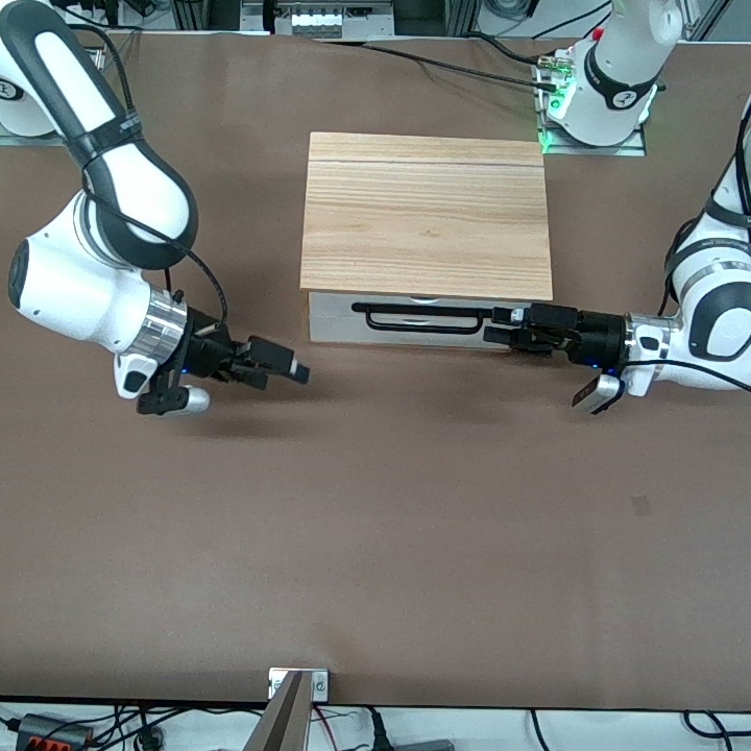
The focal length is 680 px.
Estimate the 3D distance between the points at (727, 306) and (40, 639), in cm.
101.4
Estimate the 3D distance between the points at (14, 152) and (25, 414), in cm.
51.0
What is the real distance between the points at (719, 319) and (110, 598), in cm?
89.9
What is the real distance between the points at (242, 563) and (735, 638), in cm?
72.6
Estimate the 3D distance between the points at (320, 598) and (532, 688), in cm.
32.4
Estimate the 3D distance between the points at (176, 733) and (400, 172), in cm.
86.1
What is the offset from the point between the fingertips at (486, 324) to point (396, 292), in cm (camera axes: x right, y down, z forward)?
-12.5, -4.4, -0.7
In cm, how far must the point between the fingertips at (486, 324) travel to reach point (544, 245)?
13.9
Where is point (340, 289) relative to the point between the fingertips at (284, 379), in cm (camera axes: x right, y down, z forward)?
7.6, -12.3, 4.1
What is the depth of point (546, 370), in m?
1.12
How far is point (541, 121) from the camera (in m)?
1.28
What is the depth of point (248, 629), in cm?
99.0
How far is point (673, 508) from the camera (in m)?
1.04
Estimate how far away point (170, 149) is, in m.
1.26
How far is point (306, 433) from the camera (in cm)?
108.6
